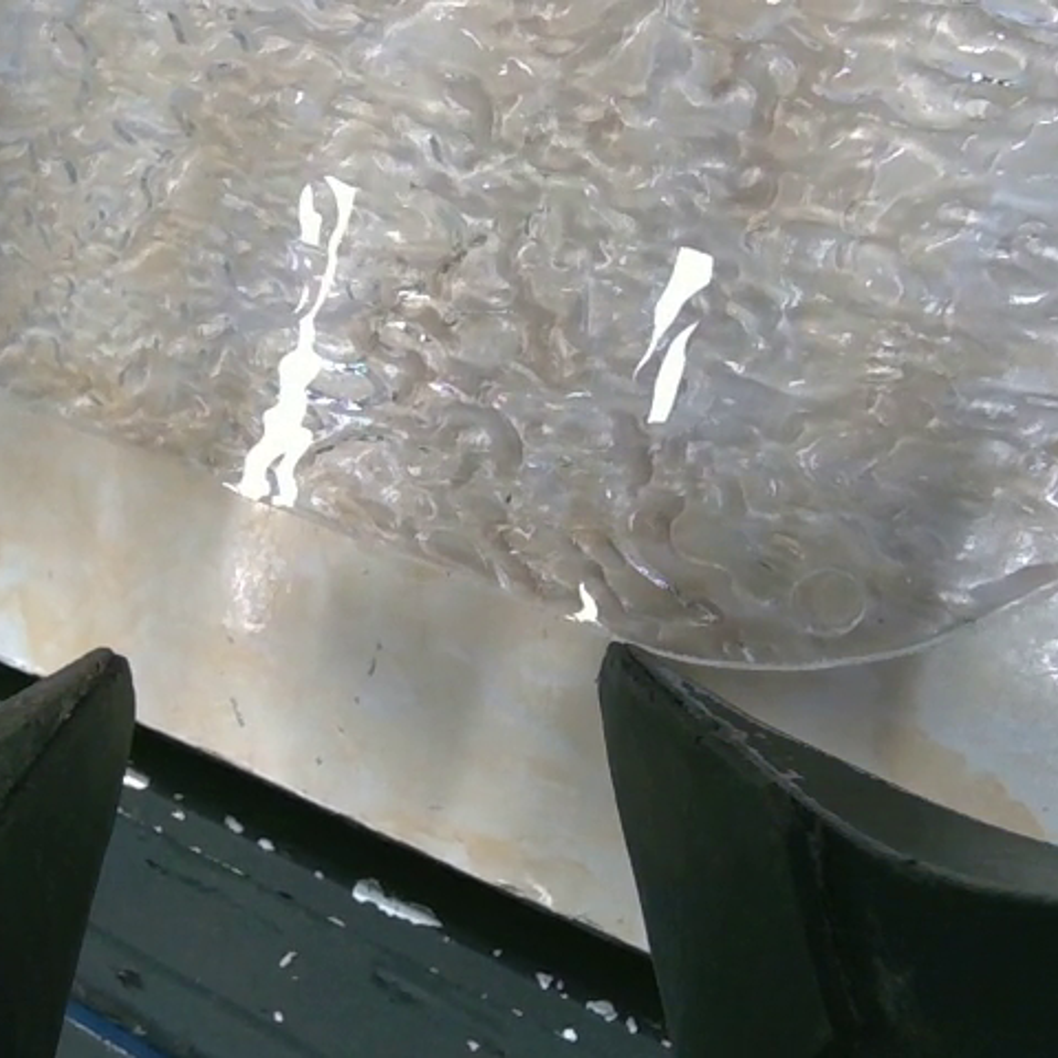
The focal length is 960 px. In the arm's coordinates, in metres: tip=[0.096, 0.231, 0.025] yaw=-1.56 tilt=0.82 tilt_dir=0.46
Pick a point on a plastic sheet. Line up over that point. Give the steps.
Plastic sheet: at (732, 314)
Spot straight below the gripper: (412, 641)
Gap right in the image ≈ 0.050 m
Gap up in the image ≈ 0.054 m
Image right, in the arm's axes = (cos(yaw), sin(yaw)) = (cos(-1.56), sin(-1.56)) = (0.011, -1.000)
Image up, in the arm's axes = (-sin(yaw), cos(yaw)) = (1.000, 0.011)
Move = gap right × image right + gap up × image up = 0.050 × (0.011, -1.000) + 0.054 × (1.000, 0.011) = (0.055, -0.049) m
New position = tip + move = (0.096, 0.231) + (0.055, -0.049) = (0.151, 0.182) m
Distance to move = √(0.055² + (-0.049)²) = 0.074 m
Lined up already (within 0.02 m)? 0.074 ≥ 0.02, so no
